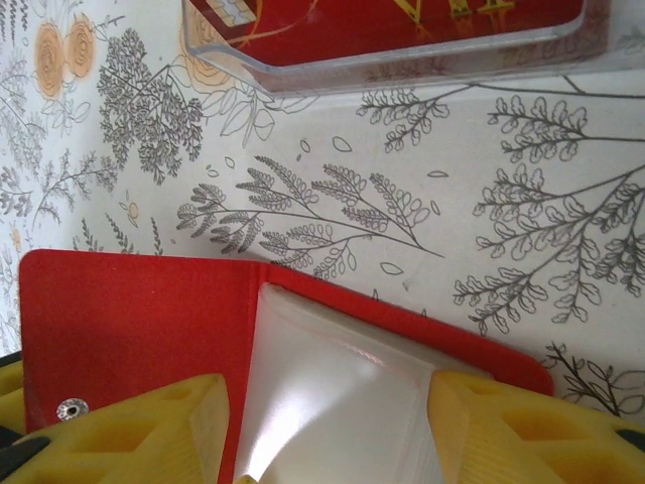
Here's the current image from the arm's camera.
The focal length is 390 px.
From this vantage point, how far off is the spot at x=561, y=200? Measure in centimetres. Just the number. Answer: 8.0
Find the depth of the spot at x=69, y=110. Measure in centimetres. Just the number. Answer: 21.2
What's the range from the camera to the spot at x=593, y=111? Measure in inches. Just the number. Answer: 3.0
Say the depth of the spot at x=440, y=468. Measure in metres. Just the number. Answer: 0.088
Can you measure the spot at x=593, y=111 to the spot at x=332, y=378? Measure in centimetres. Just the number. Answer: 9.0
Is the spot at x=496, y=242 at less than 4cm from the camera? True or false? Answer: False
